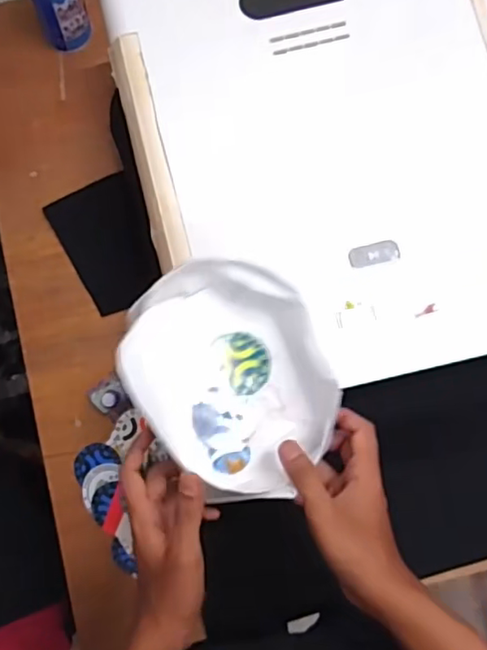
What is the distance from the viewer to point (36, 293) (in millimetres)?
743

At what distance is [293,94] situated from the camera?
645 millimetres

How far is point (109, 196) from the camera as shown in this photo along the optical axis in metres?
0.800

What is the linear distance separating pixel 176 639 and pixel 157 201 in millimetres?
410

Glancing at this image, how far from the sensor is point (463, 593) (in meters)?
1.391

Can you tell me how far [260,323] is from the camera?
526mm

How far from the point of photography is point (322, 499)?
1.477 ft

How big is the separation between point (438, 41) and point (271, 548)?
1.973 ft

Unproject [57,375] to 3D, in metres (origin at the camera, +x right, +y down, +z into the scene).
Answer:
(-0.232, 0.063, 0.718)

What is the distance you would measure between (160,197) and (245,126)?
117 mm

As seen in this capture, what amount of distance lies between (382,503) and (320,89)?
0.425m

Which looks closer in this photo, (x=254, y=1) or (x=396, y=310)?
(x=396, y=310)

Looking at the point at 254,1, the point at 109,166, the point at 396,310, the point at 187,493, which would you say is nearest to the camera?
the point at 187,493

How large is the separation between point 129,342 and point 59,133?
462 mm

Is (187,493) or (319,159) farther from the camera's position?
(319,159)

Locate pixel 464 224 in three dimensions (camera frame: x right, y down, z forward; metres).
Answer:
(0.217, -0.099, 0.620)

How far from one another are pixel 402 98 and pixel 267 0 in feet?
0.590

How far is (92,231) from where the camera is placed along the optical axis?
79.7 centimetres

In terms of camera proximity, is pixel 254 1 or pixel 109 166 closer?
pixel 254 1

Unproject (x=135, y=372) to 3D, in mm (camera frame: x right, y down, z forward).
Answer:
(-87, 38, 470)

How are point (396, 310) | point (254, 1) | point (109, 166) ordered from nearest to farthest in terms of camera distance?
point (396, 310) < point (254, 1) < point (109, 166)

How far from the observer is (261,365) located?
0.528 meters

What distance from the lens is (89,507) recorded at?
2.246 ft
